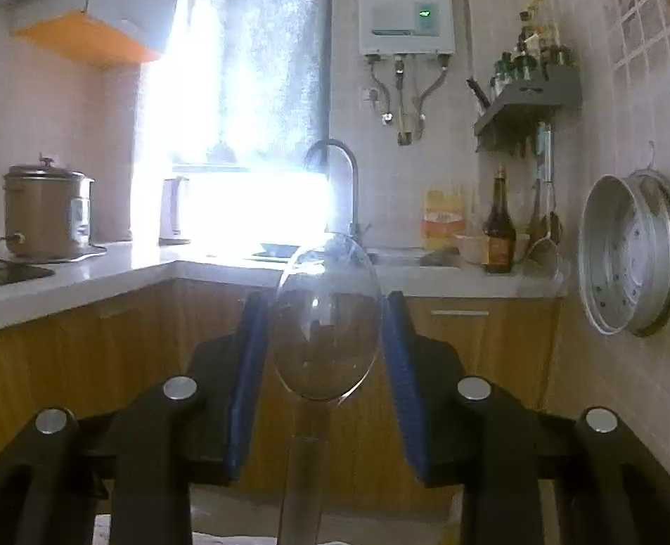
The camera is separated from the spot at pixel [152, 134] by 1.6 m.
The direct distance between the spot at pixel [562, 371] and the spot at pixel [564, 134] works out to 0.6 m.
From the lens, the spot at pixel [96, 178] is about 1.5 m away.
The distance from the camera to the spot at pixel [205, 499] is 1.2 m.
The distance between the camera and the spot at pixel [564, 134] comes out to 0.9 m.
